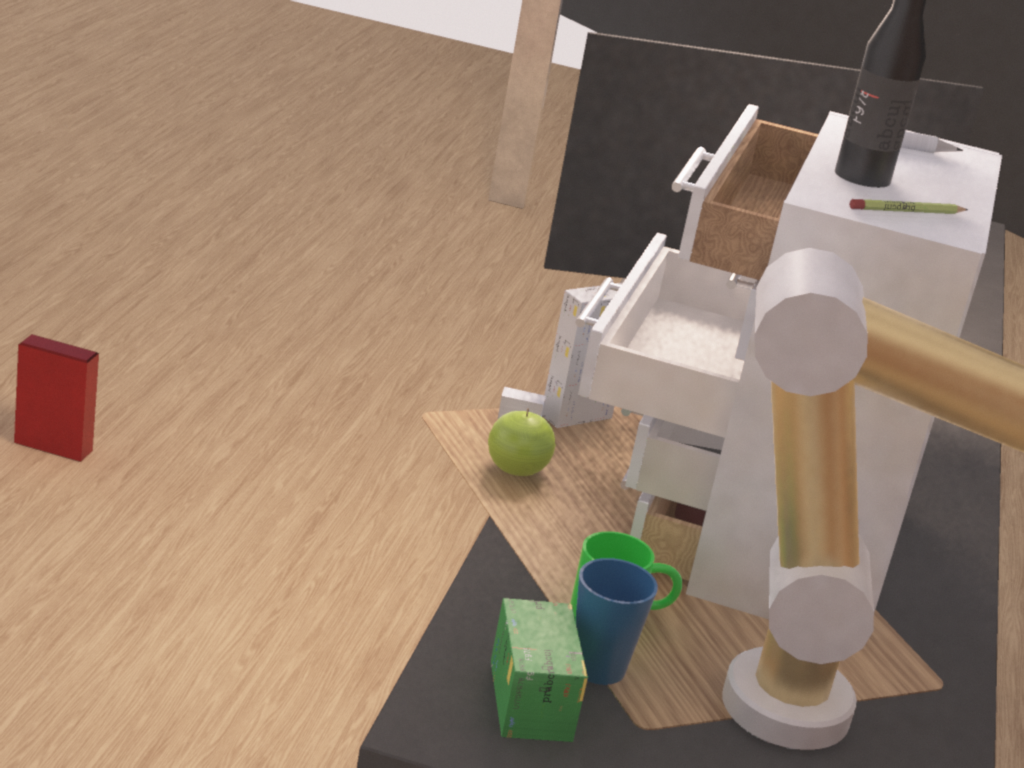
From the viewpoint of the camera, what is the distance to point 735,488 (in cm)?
188.2

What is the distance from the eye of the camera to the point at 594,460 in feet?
7.173

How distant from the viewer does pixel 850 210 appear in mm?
1754

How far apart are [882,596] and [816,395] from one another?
19.95 inches

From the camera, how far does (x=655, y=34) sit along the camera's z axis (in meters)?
6.708

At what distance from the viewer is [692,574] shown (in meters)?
1.939

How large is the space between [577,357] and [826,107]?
18.13 inches

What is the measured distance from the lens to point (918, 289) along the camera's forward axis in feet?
5.699

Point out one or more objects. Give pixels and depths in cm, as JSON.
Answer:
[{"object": "cup", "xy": [611, 615], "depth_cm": 172.7}, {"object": "box", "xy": [538, 670], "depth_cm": 165.1}]

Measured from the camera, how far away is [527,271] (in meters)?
4.734

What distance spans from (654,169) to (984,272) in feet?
3.078

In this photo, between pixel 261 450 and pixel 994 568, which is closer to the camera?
pixel 994 568

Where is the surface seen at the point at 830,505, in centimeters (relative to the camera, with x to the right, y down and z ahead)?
(29.5, 11.2, 164.1)

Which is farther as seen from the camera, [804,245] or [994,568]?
[994,568]

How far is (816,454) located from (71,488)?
213.6 cm

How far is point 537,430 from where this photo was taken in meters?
2.086

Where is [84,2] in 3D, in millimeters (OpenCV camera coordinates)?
(-1496, -1335, 6203)

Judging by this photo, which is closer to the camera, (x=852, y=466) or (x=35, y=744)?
(x=852, y=466)
